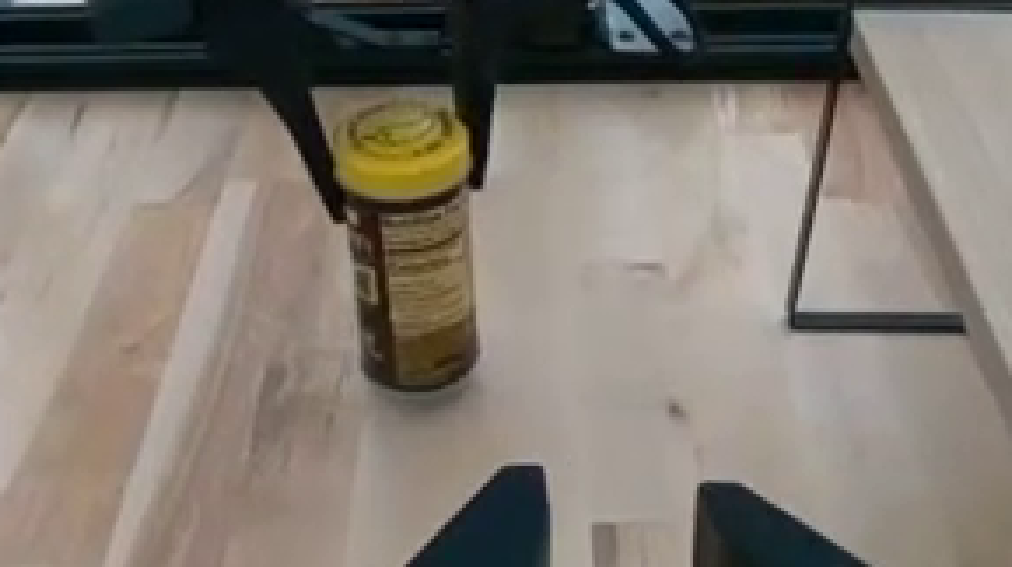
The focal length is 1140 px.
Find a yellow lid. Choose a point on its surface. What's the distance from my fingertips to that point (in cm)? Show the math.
Where the fingertips would meet: at (628, 526), depth ≈ 10.9 cm
Yellow lid: at (400, 145), depth ≈ 39.7 cm
Forward = object depth - fingertip depth = 39.7 - 10.9 = 28.8 cm
Right of the fingertips ≈ -5.1 cm
Down from the fingertips ≈ -8.4 cm
Straight-line distance = sqrt(forward^2 + right^2 + down^2) = sqrt(28.8^2 + (-5.1)^2 + (-8.4)^2) = 30.4 cm
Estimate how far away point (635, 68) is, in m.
0.668
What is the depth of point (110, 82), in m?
0.669
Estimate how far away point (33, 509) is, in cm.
43.3
